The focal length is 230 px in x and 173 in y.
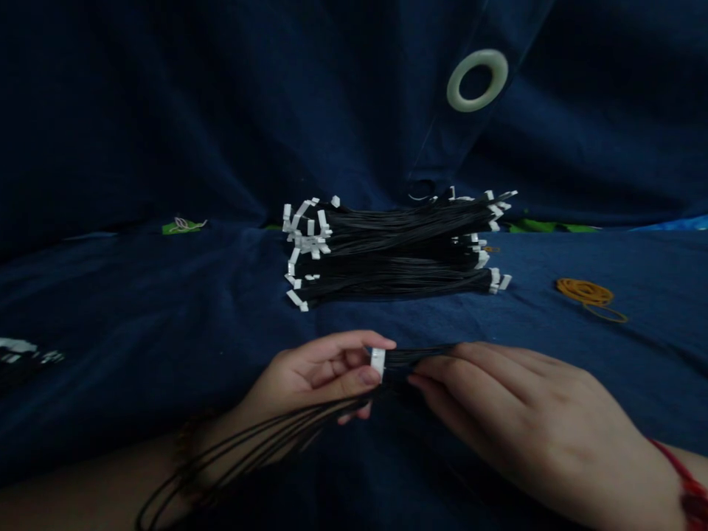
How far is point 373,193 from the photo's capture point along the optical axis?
1.405 ft

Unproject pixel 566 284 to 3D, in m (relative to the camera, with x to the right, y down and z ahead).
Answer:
(0.302, 0.037, 0.339)

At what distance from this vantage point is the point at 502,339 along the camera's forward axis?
25.8 cm

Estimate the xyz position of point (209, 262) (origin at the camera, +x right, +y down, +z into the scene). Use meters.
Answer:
(-0.236, -0.007, 0.376)

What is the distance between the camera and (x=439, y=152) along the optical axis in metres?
0.373

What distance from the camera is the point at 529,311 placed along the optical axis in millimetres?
298

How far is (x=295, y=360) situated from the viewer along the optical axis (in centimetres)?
15.6

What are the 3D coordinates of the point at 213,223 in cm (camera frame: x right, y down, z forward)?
(-29.1, -11.4, 47.9)

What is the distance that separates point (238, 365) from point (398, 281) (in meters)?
0.220

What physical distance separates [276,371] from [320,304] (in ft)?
0.480

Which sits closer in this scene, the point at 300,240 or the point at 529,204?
the point at 300,240

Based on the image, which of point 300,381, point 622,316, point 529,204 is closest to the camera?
point 300,381

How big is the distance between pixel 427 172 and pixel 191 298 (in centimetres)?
44.7

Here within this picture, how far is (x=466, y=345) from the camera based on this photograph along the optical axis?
0.460ft

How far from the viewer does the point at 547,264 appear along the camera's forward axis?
390 mm

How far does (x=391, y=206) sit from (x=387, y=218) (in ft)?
0.451

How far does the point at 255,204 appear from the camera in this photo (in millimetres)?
428

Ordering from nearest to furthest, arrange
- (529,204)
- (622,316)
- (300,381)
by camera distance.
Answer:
(300,381), (622,316), (529,204)

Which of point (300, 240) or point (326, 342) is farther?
point (300, 240)

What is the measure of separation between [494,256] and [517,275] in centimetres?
5.9

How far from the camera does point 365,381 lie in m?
0.146

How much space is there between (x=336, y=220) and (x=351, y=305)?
150mm

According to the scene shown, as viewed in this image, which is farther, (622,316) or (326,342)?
(622,316)
